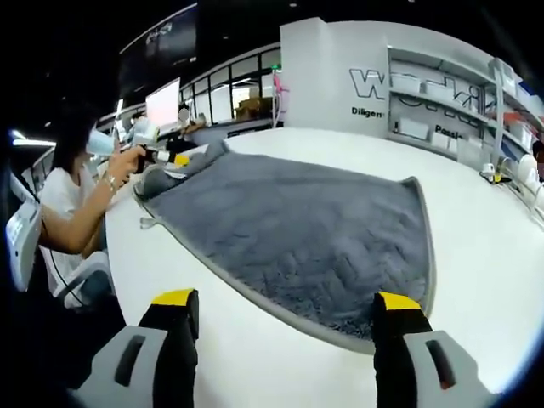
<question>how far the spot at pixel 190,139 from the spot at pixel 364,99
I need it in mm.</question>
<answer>2849 mm.</answer>
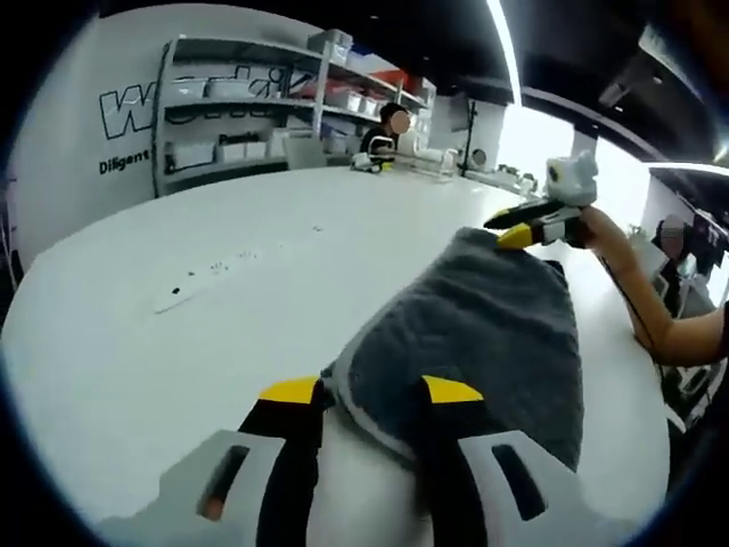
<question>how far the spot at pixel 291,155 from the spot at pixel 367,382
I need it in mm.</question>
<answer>1552 mm.</answer>
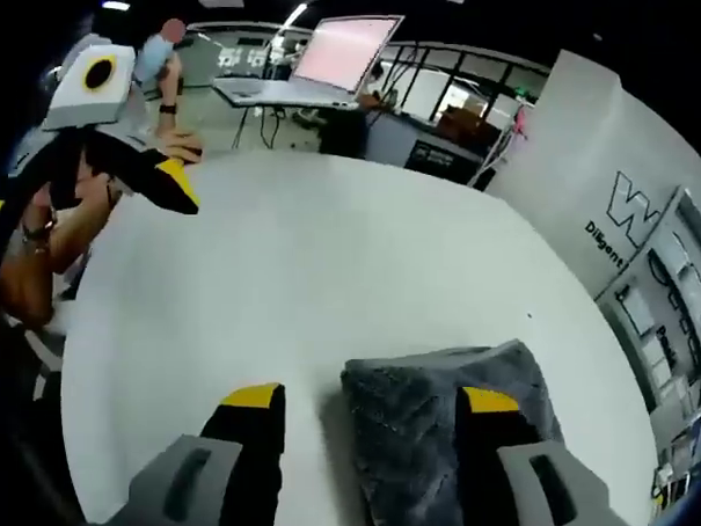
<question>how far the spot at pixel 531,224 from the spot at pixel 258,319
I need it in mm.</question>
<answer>2674 mm.</answer>
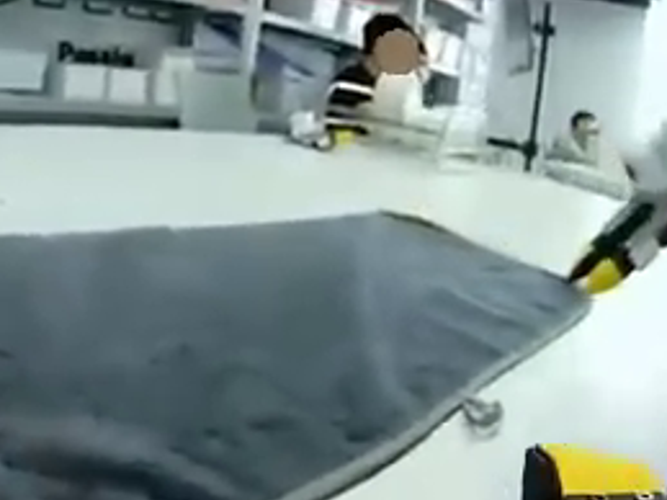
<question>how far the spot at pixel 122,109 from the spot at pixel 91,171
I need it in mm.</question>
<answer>1944 mm.</answer>
